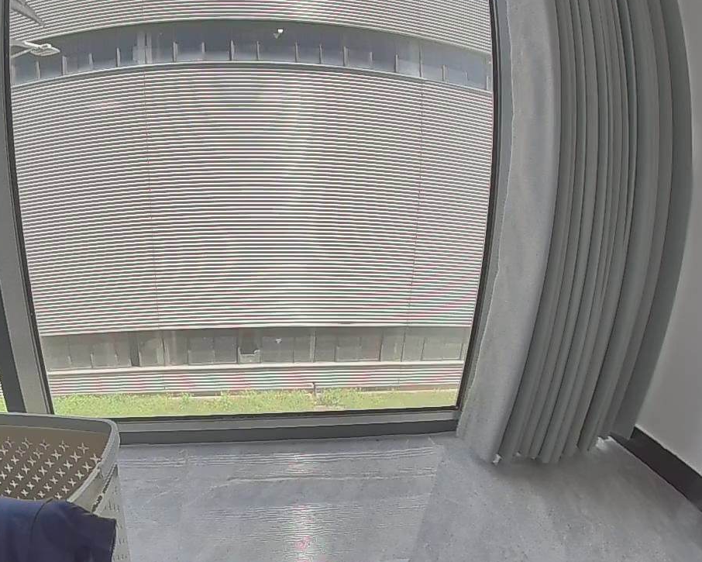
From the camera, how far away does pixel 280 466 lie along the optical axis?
1.053 meters

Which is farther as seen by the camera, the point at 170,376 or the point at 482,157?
the point at 482,157

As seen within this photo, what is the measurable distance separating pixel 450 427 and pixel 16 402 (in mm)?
1427

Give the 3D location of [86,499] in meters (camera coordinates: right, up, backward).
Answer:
(-0.320, -0.264, -0.373)

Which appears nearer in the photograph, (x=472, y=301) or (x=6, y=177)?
(x=6, y=177)

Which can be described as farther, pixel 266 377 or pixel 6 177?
pixel 266 377

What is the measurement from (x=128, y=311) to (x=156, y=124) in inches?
21.23

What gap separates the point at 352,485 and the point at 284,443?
0.281 m

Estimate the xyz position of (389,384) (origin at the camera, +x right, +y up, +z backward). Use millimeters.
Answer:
(140, -345, -1395)

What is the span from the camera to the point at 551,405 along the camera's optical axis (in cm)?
119.6

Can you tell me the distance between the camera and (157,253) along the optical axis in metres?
1.069

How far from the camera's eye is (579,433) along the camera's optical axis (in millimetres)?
1263

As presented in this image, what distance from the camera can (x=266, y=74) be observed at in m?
1.095

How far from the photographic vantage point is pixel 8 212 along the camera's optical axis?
851mm

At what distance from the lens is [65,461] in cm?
53.4

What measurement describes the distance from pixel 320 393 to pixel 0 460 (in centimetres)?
98.3

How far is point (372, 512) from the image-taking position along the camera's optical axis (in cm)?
90.9

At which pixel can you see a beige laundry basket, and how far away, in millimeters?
(30, 457), 518 millimeters
